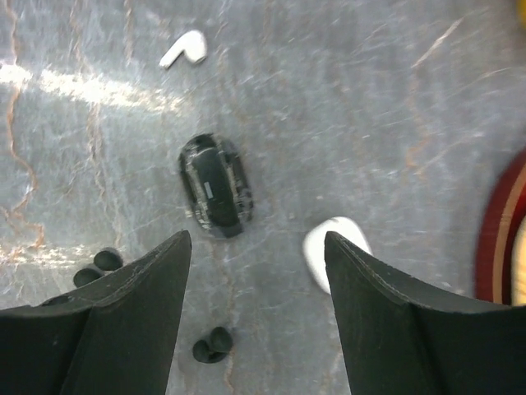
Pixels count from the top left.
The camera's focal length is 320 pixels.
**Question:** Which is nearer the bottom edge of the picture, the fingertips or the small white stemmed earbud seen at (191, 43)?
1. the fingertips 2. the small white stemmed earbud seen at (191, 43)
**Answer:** 1

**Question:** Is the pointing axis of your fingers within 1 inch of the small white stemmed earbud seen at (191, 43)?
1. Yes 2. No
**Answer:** 2

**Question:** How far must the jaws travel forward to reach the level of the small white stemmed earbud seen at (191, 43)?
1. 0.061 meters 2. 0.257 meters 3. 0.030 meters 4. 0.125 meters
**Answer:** 4

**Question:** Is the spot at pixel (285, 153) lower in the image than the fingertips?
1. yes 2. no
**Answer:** 2

